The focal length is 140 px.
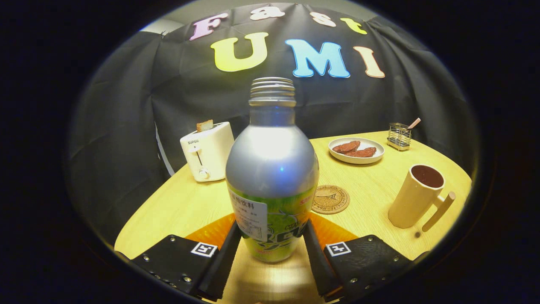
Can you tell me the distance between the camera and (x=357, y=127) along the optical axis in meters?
0.688

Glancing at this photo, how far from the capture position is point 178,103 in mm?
571

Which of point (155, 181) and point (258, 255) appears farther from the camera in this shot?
point (155, 181)

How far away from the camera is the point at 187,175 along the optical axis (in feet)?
1.309

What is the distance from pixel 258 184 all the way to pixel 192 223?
240 mm

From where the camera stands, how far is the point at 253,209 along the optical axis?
78 mm

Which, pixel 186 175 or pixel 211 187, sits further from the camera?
pixel 186 175

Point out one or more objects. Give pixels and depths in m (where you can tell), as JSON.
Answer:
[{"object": "coaster", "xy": [331, 199], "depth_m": 0.221}, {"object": "cup", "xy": [416, 197]}, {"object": "worktop", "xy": [371, 199], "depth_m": 0.199}, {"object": "bottle", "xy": [272, 169], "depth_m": 0.071}]

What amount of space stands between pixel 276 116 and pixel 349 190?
25.3cm

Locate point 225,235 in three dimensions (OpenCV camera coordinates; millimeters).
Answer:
(-36, 76, 89)

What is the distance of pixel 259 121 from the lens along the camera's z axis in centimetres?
8.1

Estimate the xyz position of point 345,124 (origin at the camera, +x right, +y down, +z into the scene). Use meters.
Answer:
(0.415, -0.178, 0.681)

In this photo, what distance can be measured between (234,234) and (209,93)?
2.220 feet

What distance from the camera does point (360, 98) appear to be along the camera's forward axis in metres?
0.620

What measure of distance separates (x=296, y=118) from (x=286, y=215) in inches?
24.90

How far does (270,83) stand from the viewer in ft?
0.242

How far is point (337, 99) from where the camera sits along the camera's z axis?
626mm

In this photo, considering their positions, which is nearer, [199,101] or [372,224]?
[372,224]
